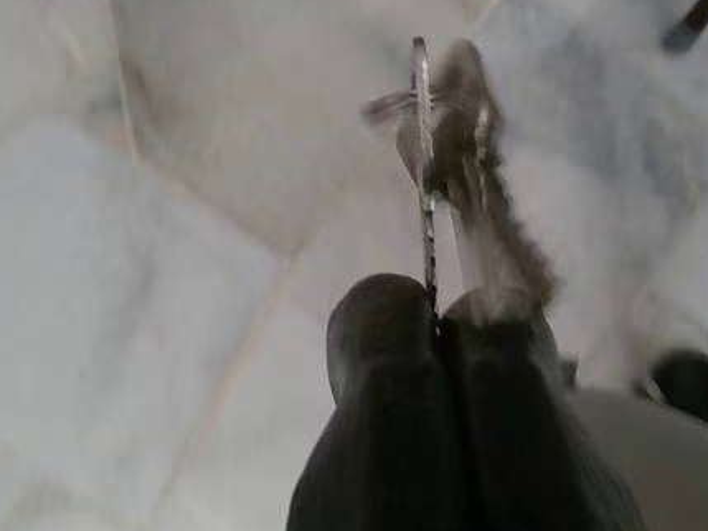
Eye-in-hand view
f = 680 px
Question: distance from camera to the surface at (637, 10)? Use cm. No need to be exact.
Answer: 60 cm

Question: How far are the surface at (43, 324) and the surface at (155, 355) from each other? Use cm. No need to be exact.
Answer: 11 cm

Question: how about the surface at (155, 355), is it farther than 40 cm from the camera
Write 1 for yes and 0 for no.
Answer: 1

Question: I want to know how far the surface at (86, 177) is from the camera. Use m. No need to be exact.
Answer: 0.63 m

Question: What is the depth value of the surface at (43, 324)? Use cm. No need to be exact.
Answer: 63 cm

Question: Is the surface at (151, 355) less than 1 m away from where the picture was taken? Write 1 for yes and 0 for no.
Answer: 1

